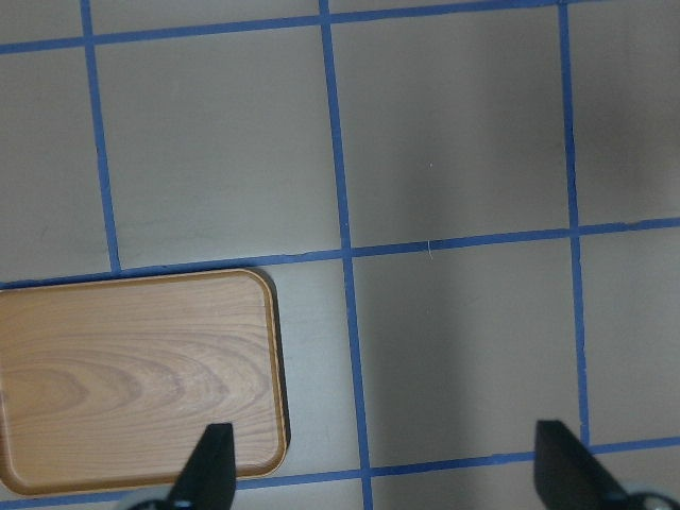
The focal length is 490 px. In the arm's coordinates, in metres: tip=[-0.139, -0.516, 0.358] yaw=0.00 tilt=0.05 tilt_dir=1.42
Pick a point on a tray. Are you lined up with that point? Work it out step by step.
Tray: pixel (119, 369)
Going straight down, the gripper lands at: (352, 292)
Gap right in the image ≈ -0.247 m
Gap up in the image ≈ -0.079 m
Image right, in the arm's axes = (cos(yaw), sin(yaw)) = (cos(0.00), sin(0.00)) = (1.000, 0.000)
Image up, in the arm's axes = (-sin(yaw), cos(yaw)) = (0.000, 1.000)
Move = gap right * image right + gap up * image up = -0.247 * (1.000, 0.000) + (-0.079) * (0.000, 1.000) = (-0.247, -0.079) m
Target = tip + move = (-0.139, -0.516) + (-0.247, -0.079) = (-0.386, -0.595) m
Distance to move = sqrt((-0.247)^2 + (-0.079)^2) = 0.259 m
Lined up (within 0.02 m)? 0.259 >= 0.02, so no
